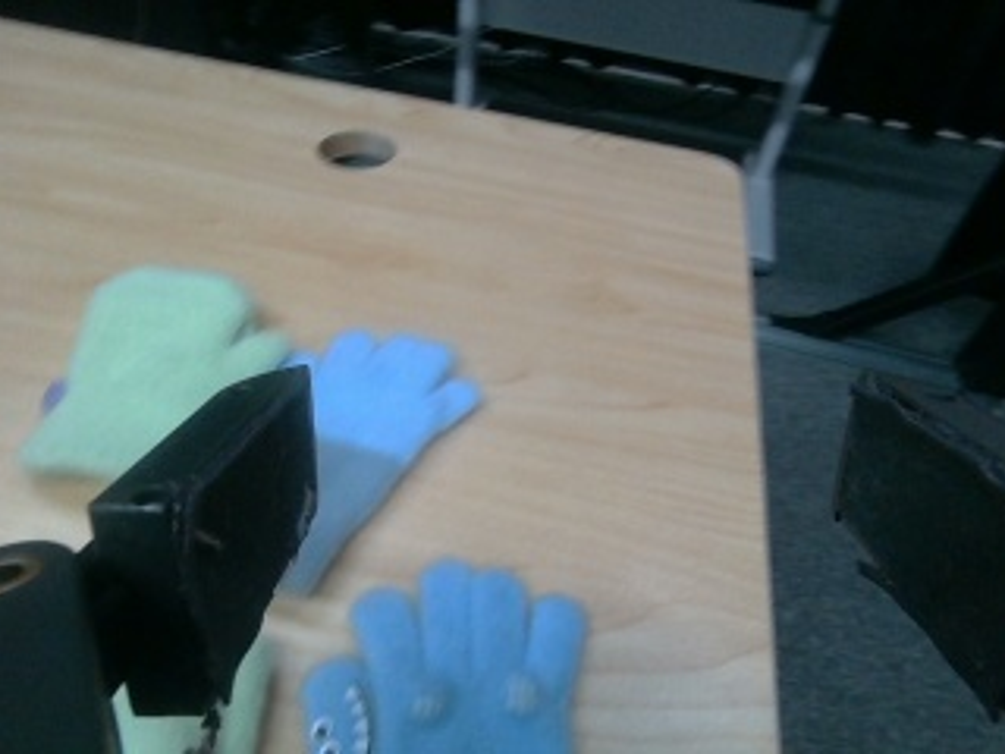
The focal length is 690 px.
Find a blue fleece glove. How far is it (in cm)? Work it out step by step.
Pixel: (460, 686)
Endpoints: (340, 658), (579, 658)
Apparent size = 579 - 340 = 239 px
Physical size ≈ 7.6 cm
Distance from the camera = focal length · physical size / apparent size = 690 · 7.6 / 239 = 21.9 cm
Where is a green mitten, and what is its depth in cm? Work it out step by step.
Pixel: (168, 344)
Endpoints: (28, 437), (239, 289)
Apparent size = √((239 - 28)² + (437 - 289)²) = 258 px
Physical size ≈ 9.7 cm
Distance from the camera = focal length · physical size / apparent size = 690 · 9.7 / 258 = 25.9 cm
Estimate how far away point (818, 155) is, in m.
1.752
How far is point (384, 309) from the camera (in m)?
0.335
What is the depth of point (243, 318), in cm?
29.4
